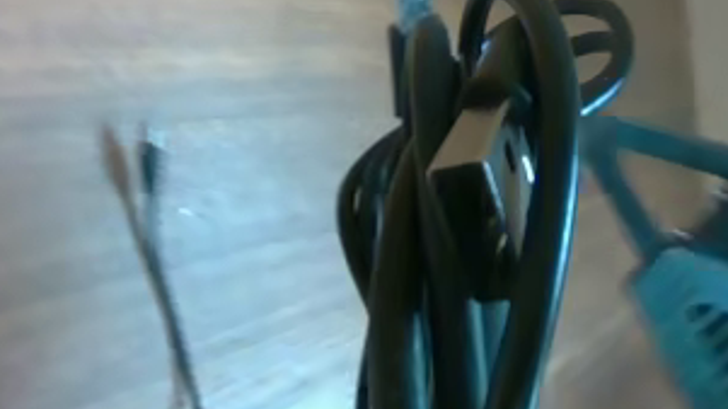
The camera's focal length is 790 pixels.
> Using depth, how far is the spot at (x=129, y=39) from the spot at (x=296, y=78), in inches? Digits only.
3.7
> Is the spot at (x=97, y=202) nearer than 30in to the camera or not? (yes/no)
Yes.
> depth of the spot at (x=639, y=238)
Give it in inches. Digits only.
10.6
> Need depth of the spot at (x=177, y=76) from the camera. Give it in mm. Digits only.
360
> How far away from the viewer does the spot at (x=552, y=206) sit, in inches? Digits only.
3.1
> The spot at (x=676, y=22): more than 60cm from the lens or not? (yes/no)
Yes.
